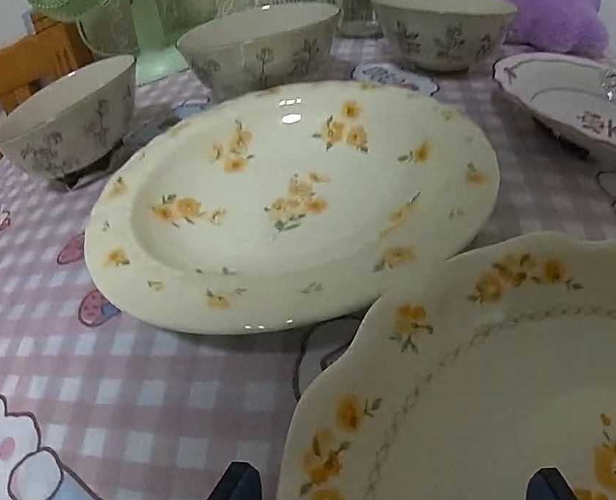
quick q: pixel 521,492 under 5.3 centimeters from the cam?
No.

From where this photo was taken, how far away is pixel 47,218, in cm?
30.0 centimeters.

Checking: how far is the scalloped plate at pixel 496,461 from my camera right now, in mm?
121 millimeters.

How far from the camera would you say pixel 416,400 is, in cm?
13.2 centimeters.

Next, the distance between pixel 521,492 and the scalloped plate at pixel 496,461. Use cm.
1.3 centimeters.

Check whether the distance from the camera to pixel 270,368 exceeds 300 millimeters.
No.

